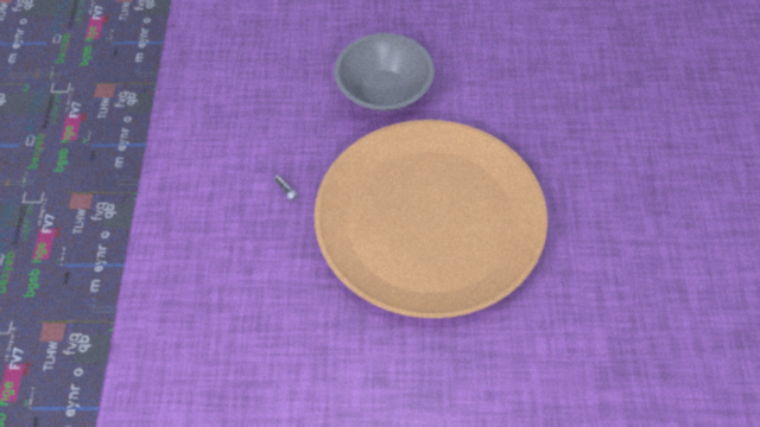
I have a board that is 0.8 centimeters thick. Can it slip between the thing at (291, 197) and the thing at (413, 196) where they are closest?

yep

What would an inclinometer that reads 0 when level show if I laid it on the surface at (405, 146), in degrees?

~21 deg

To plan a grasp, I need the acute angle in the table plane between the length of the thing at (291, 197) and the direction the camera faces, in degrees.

~36 deg

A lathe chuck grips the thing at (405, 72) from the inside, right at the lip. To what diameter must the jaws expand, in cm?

~7.3 centimeters

